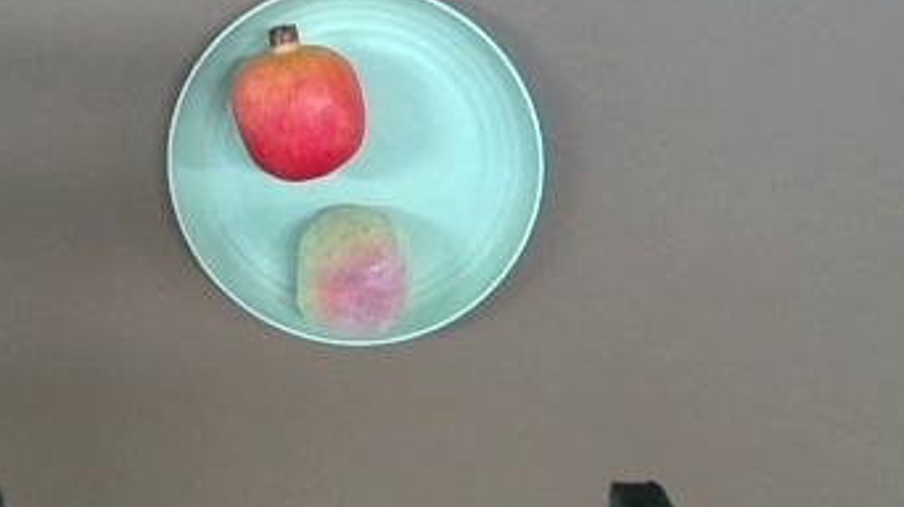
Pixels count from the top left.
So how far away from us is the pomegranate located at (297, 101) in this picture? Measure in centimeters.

55.9 centimeters

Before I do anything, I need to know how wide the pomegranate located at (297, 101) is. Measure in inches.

3.0 inches

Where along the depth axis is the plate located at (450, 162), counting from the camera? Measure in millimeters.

628 millimeters

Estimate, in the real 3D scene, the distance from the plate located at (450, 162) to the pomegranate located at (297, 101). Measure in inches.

4.6 inches

